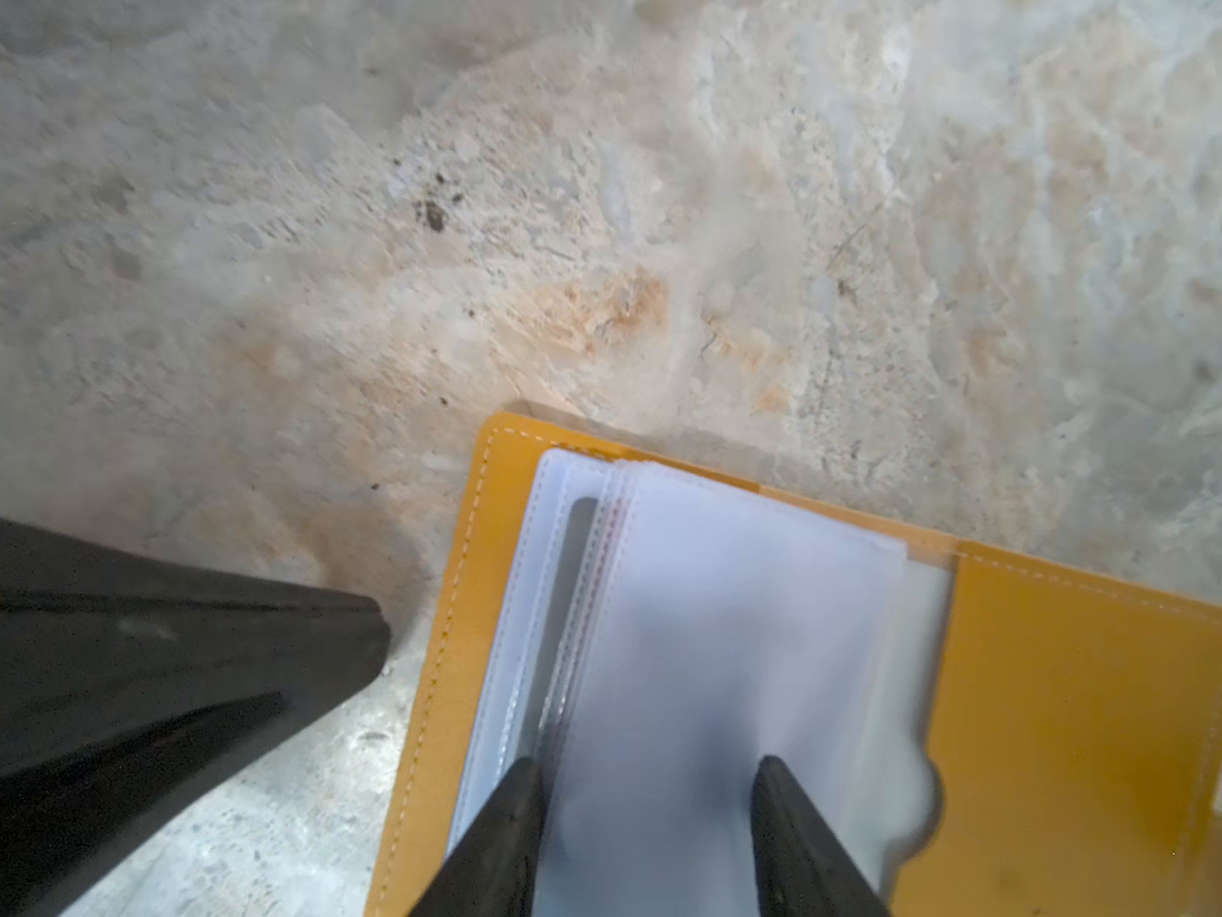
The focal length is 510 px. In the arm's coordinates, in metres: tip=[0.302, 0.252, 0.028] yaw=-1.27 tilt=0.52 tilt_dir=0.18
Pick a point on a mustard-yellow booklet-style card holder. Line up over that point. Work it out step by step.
Mustard-yellow booklet-style card holder: pixel (1084, 701)
Where the gripper would land: (632, 789)
Gap right in the image ~ 0.092 m
Gap up in the image ~ 0.011 m
Image right, in the arm's axes = (cos(yaw), sin(yaw)) = (cos(-1.27), sin(-1.27)) = (0.296, -0.955)
Image up, in the arm's axes = (-sin(yaw), cos(yaw)) = (0.955, 0.296)
Move = gap right * image right + gap up * image up = 0.092 * (0.296, -0.955) + 0.011 * (0.955, 0.296) = (0.038, -0.085) m
Target = tip + move = (0.302, 0.252) + (0.038, -0.085) = (0.340, 0.167) m
Length of the move = sqrt(0.038**2 + (-0.085)**2) = 0.093 m
Lined up to begin with (within 0.02 m)? 0.093 >= 0.02, so no
